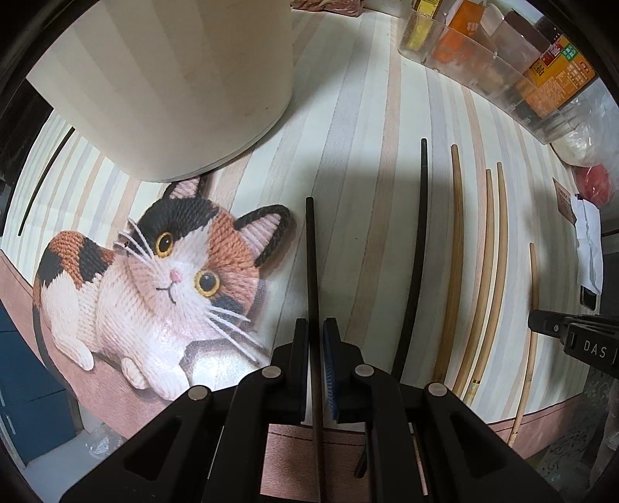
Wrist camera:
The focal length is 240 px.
<question>If I'm looking through this camera, how far away is pixel (419,272)? Tell me briefly.</question>
<answer>It's roughly 13.6 cm from the lens.</answer>
<question>How far does pixel (297,446) sit from pixel (347,94)? Tell me briefly.</question>
<answer>About 25.4 cm.</answer>
<question>How far into the scene is pixel (255,266), counting from the camera? Tell me briefly.</question>
<answer>13.2 cm from the camera.</answer>
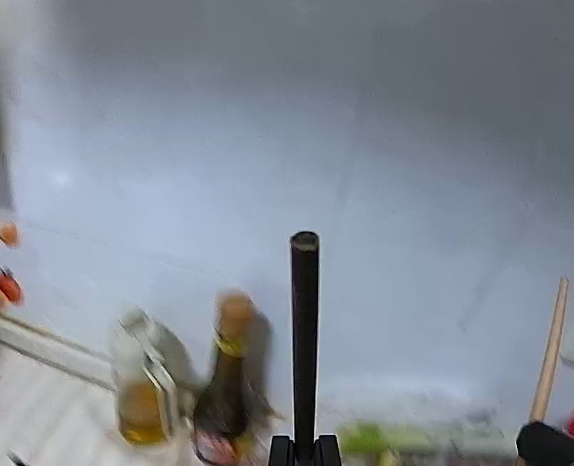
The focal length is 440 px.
<question>If I'm looking through this camera, how far away is pixel (200,313)? Tell me briefly.</question>
<answer>It's roughly 47.9 cm from the lens.</answer>
<question>How far does pixel (258,8) sit from pixel (28,73)? Tell me briefly.</question>
<answer>About 26.0 cm.</answer>
<question>How far into the scene is pixel (28,73), counting from the camera? Tell me briefly.</question>
<answer>39.4 cm from the camera.</answer>
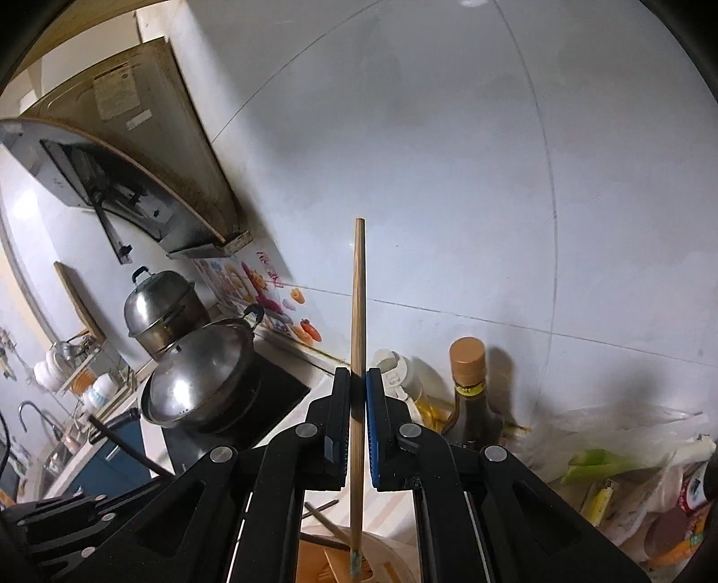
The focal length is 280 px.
<question>If I'm looking through this camera, how far away is pixel (221,419)? Tell me briefly.</question>
<answer>It's roughly 48.8 cm from the lens.</answer>
<question>How far does pixel (332,443) sit from pixel (450,435)? Tell me briefly.</question>
<answer>About 28.6 cm.</answer>
<question>How far into the scene is pixel (420,222), counting from the camera? Tell me briefly.</question>
<answer>23.4 cm from the camera.</answer>
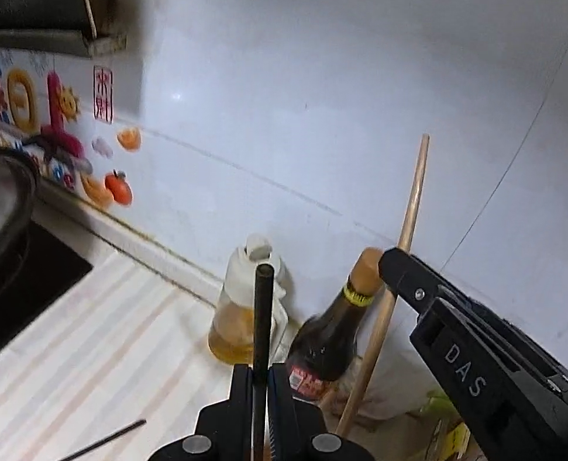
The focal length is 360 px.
<question>If I'm looking through this camera, how far away is pixel (99,456)? Tell me briefly.</question>
<answer>It's roughly 31.2 cm from the lens.</answer>
<question>How far does pixel (161,415) sit from pixel (99,456)? Tell me briefly.</question>
<answer>About 9.6 cm.</answer>
<question>How far into the scene is pixel (377,298), counting from the camera? Tell me briefly.</question>
<answer>40.1 cm from the camera.</answer>
